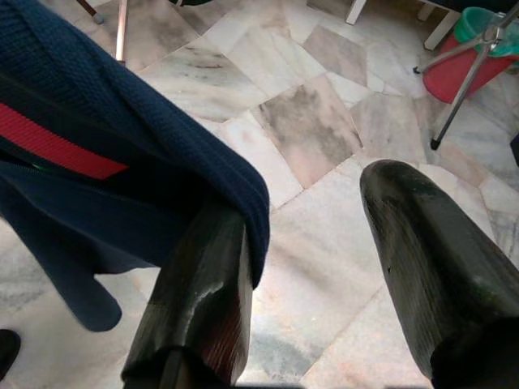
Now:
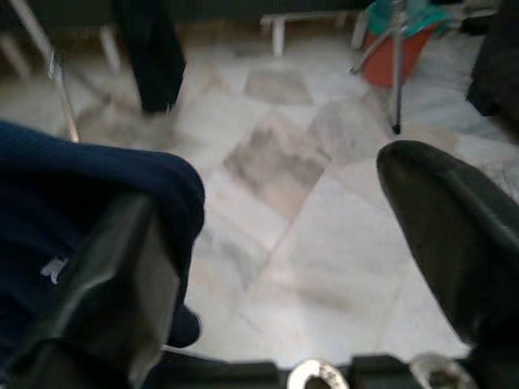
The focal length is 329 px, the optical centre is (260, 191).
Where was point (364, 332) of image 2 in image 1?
[333, 315]
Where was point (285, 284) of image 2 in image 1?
[278, 245]
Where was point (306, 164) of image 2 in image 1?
[337, 141]
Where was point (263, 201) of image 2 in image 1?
[285, 159]
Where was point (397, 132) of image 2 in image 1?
[434, 148]
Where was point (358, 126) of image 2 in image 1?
[400, 126]
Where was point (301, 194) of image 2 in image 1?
[323, 167]
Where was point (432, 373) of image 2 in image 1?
on the gripper
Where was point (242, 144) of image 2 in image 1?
[283, 96]
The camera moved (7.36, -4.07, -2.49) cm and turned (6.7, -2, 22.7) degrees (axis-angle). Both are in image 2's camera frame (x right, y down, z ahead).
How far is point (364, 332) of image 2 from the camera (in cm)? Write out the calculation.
In image 1: (333, 315)
Lens distortion: small
Without the rotation = (333, 315) rotated by (-6.7, 2, -22.7) degrees = (401, 318)
Shift in x = 401 - 364 = 37 px
Pixels from centre = 401 - 260 = 141 px
Depth = (focal length * move right - pixels from centre * move ahead) / shift = (329 * 7.36 - 141 * (-2.49)) / 37 = (2421.44 - (-351.09)) / 37 = 2772.53 / 37 = 74.9 cm
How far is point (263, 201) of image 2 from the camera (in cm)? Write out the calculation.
In image 1: (285, 159)
Lens distortion: small
Without the rotation = (285, 159) rotated by (-6.7, 2, -22.7) degrees = (289, 187)
Shift in x = 289 - 263 = 26 px
Pixels from centre = 289 - 260 = 29 px
Depth = (focal length * move right - pixels from centre * move ahead) / shift = (329 * 7.36 - 29 * (-2.49)) / 26 = (2421.44 - (-72.21)) / 26 = 2493.65 / 26 = 95.9 cm
